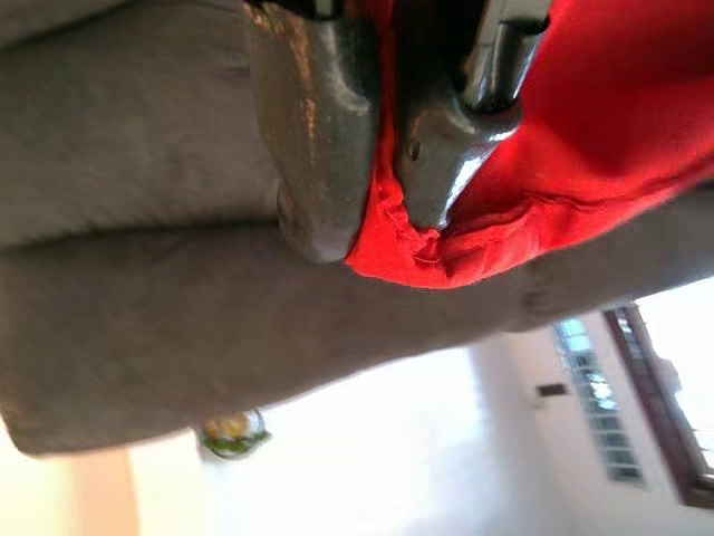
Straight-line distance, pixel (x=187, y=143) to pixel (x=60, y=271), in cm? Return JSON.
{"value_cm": 17.3}
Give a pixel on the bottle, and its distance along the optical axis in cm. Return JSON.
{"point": null, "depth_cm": null}
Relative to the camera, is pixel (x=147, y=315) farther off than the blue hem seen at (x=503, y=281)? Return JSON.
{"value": null}
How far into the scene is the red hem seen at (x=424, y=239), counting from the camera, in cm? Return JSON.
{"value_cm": 7.1}
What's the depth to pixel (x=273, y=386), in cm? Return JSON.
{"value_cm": 49.1}
